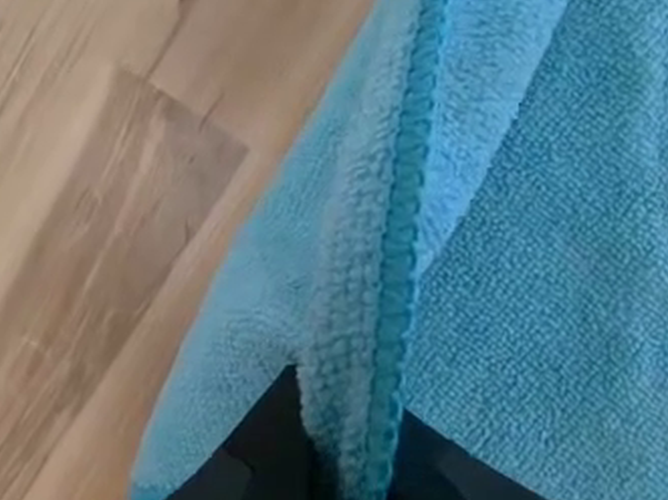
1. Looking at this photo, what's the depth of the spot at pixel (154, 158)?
16.3 centimetres.
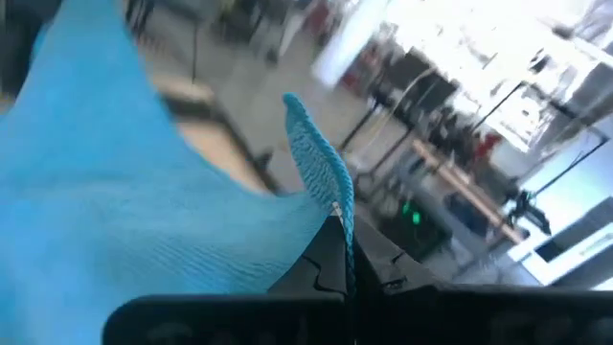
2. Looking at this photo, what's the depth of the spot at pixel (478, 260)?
273.2 centimetres.
